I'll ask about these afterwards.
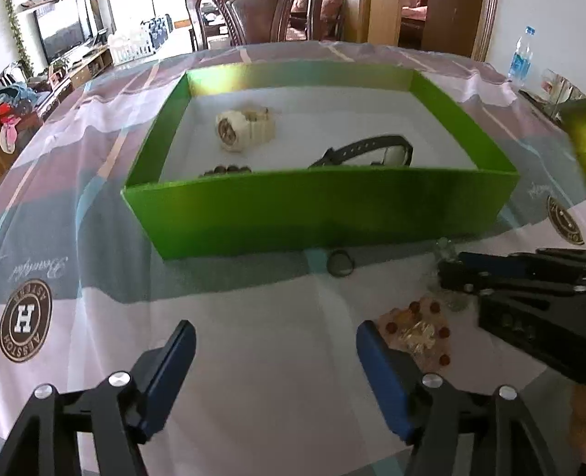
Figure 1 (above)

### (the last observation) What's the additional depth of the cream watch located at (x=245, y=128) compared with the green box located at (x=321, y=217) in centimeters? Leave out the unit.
7.2

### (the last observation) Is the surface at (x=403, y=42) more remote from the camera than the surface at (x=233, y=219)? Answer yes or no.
yes

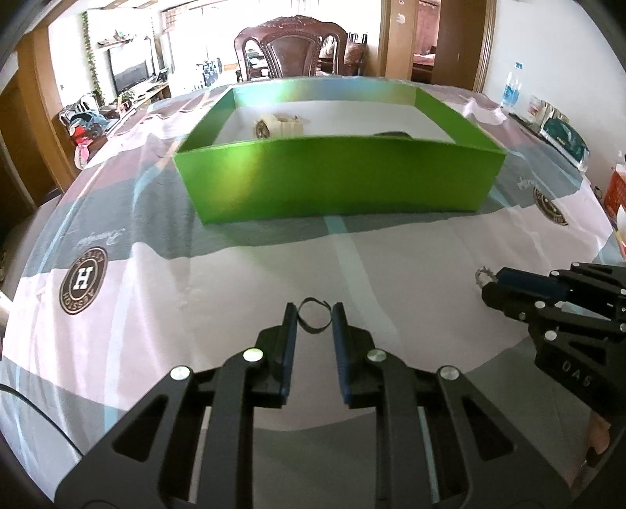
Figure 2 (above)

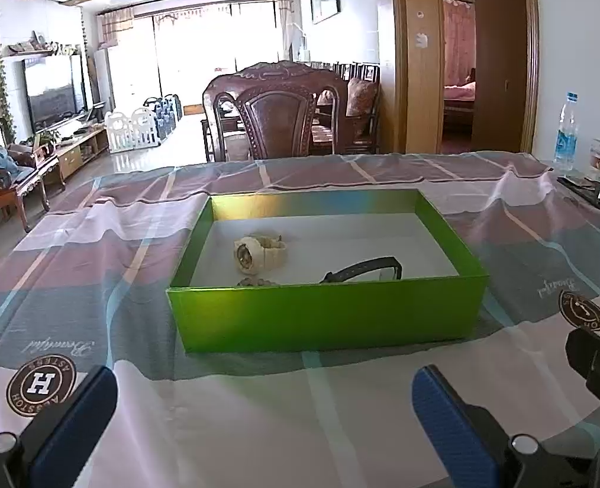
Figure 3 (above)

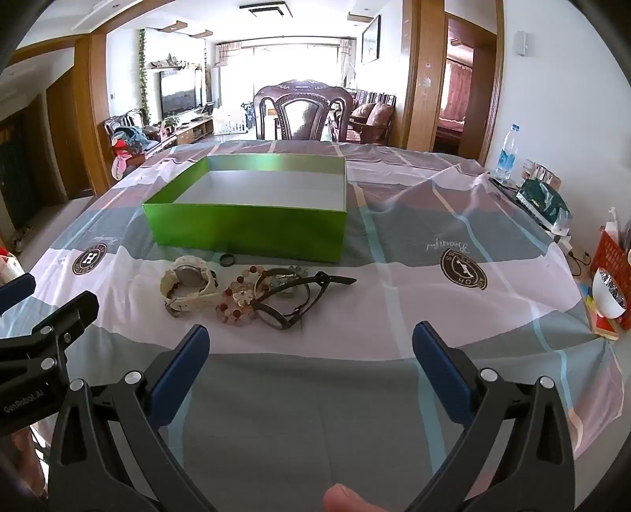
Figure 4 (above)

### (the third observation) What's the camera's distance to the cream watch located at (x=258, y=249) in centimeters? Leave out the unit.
40.5

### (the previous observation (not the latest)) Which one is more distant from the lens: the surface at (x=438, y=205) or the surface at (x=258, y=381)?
surface at (x=438, y=205)

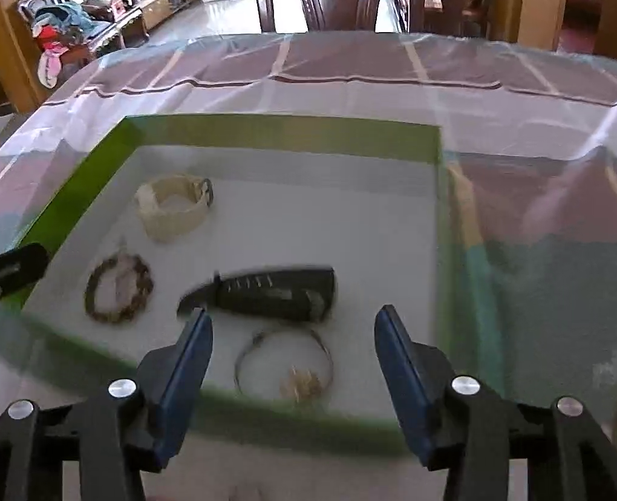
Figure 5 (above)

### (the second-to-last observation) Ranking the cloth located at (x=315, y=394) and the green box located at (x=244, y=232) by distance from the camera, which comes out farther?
green box

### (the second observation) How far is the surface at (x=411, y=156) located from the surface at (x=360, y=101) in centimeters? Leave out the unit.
20.2

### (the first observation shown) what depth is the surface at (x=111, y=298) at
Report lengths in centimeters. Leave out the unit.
16.7

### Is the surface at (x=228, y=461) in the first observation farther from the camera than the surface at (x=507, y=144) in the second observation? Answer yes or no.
no

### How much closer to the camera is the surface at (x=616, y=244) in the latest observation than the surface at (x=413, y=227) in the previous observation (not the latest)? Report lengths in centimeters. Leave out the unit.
12.2

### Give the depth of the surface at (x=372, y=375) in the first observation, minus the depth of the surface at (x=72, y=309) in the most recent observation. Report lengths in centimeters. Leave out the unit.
-15.9

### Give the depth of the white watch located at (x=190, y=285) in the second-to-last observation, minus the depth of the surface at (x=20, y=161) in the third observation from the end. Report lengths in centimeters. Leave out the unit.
-226.8

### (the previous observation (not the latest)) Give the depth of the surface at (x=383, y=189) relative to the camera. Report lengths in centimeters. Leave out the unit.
48.0

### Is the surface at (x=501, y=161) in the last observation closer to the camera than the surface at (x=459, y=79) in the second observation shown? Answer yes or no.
yes

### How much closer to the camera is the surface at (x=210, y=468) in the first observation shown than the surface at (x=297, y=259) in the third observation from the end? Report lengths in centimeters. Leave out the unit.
33.7

